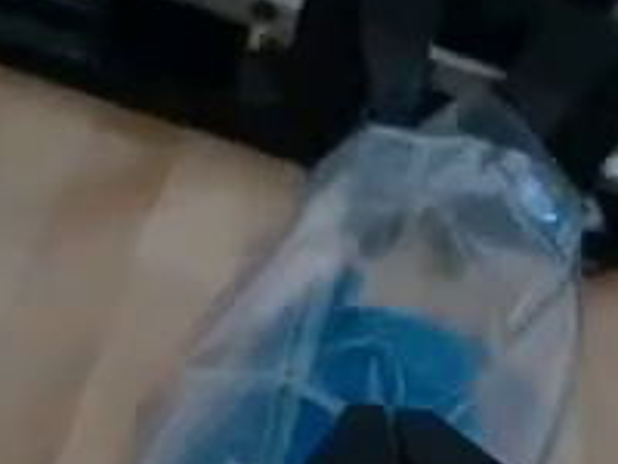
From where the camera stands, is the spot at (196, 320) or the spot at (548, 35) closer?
spot at (548, 35)

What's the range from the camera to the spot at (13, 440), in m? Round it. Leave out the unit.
0.36

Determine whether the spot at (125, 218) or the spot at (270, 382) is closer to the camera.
spot at (270, 382)

